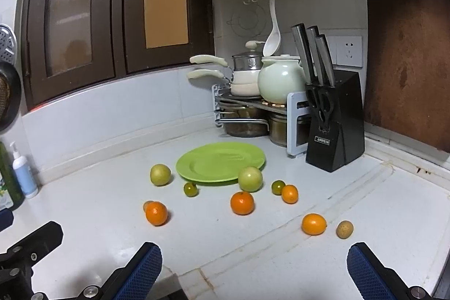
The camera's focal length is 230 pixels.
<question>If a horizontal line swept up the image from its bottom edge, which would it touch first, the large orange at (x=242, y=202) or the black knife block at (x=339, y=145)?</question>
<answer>The large orange.</answer>
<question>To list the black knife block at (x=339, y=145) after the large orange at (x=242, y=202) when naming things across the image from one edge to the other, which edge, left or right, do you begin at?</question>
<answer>Left.</answer>
